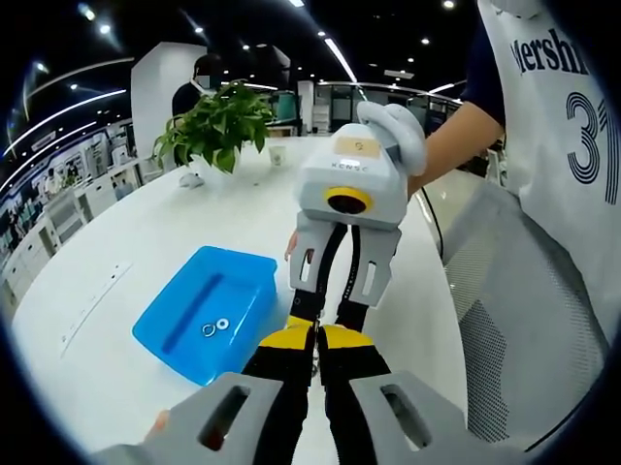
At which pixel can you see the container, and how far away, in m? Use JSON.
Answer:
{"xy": [243, 276], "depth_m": 0.268}

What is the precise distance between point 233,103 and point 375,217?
59.6cm

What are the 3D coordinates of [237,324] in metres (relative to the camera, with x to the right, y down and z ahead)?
(-0.093, 0.110, 0.218)

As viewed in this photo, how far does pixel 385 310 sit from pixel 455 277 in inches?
6.19

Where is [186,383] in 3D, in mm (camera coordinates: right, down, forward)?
(-138, 162, 143)

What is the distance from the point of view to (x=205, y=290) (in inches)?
10.11

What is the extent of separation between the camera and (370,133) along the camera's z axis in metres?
0.114

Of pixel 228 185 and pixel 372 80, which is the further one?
pixel 372 80

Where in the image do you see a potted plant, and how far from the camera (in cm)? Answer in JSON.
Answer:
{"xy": [216, 123], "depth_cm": 42.7}

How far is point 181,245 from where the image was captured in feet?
1.152

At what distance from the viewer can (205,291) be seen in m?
0.256

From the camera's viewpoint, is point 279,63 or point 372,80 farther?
point 372,80

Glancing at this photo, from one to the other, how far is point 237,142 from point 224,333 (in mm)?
502

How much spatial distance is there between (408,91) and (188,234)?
6374mm

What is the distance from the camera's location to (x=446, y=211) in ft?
7.411

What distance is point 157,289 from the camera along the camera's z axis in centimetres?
25.2

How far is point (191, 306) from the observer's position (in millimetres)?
228

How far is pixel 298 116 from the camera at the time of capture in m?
1.605

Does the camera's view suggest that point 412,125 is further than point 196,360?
No
